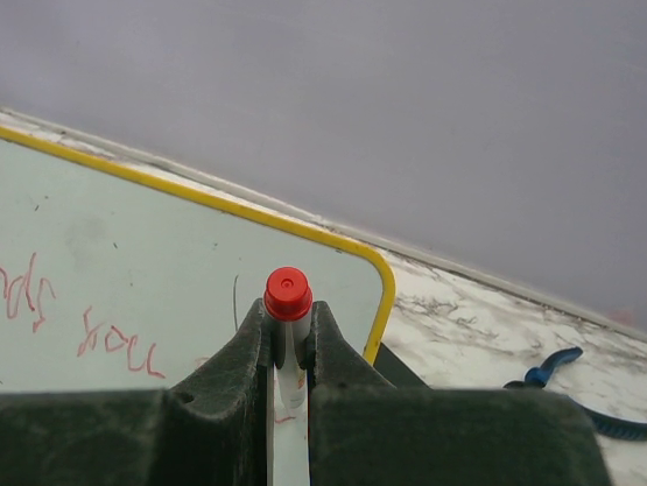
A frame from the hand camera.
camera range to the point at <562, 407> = 3.8 cm
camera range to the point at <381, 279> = 21.0 cm
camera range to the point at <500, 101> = 55.6 cm
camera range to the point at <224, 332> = 21.1 cm
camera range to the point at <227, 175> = 68.9 cm
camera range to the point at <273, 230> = 21.3 cm
